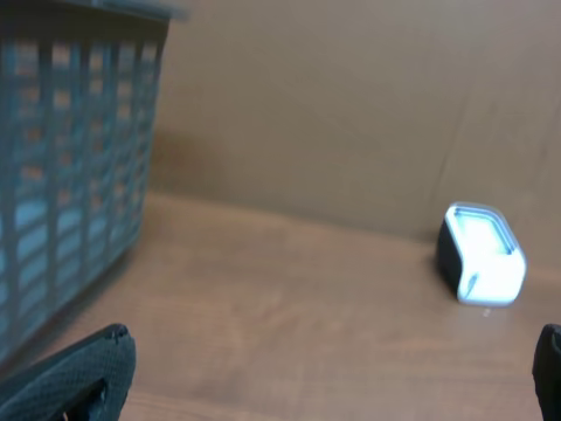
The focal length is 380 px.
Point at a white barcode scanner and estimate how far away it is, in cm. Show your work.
Pixel: (482, 262)
Opposite edges: (438, 250), (525, 259)
Apparent size = sqrt((525 - 438)^2 + (259 - 250)^2) = 87 px
Actual size: about 11.4 cm
Distance = focal length * actual size / apparent size = 380 * 11.4 / 87 = 49.8 cm
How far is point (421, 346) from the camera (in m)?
0.401
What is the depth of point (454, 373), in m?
0.373
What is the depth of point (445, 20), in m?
0.528
